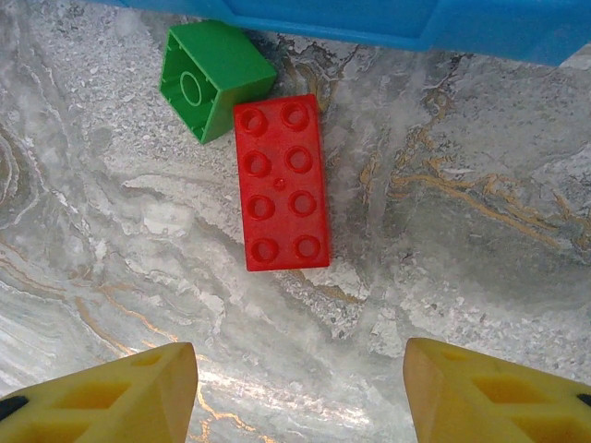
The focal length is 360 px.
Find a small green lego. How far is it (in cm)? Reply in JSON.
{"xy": [214, 78], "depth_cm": 12.5}
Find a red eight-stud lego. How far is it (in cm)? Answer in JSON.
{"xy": [280, 195], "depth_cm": 13.4}
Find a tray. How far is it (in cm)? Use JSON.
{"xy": [369, 23], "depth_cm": 11.2}
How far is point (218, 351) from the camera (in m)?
0.160
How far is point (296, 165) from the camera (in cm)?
13.3
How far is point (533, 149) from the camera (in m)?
0.135
